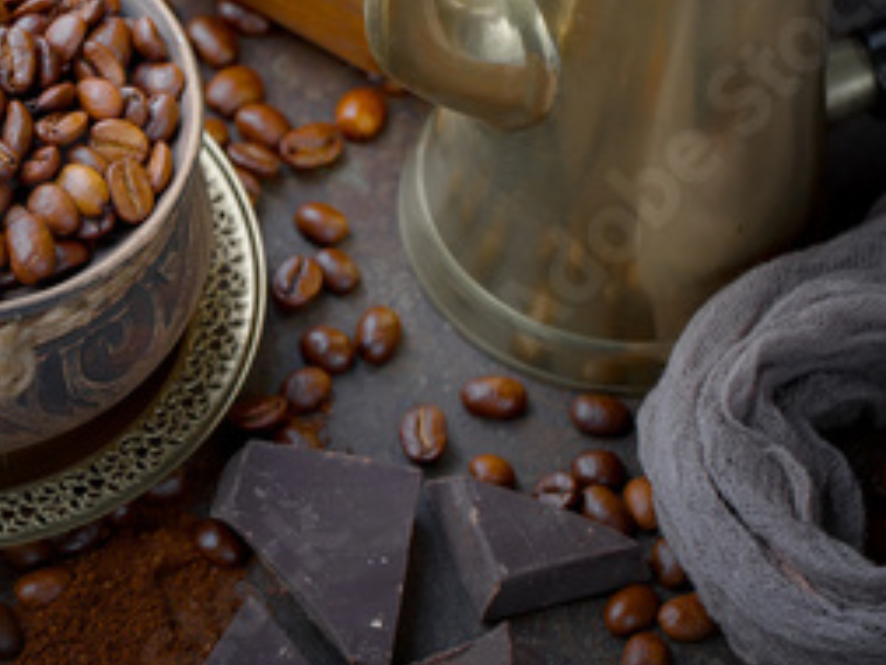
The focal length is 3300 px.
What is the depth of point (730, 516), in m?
0.60
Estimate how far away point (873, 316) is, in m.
0.62
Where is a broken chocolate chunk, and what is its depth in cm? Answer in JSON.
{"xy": [330, 540], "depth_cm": 61.7}
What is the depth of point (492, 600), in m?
0.62
